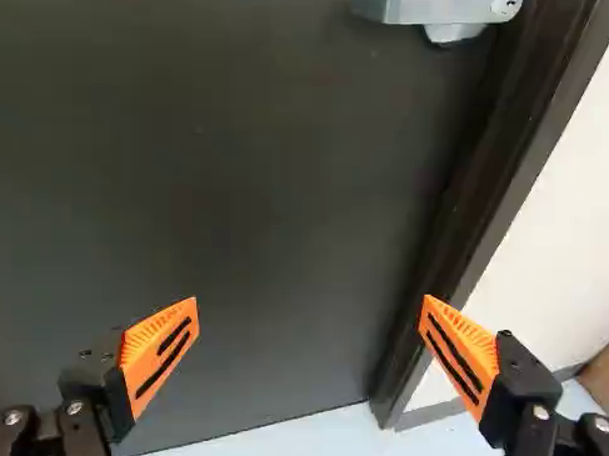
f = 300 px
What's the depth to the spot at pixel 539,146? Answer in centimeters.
33.4
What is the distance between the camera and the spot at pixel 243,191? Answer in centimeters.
39.2
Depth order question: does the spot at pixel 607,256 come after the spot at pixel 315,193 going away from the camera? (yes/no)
Yes.
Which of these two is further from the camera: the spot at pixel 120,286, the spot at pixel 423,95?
spot at pixel 120,286
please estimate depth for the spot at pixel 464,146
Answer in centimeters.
41.6
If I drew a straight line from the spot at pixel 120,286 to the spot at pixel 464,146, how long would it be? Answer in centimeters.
53.7
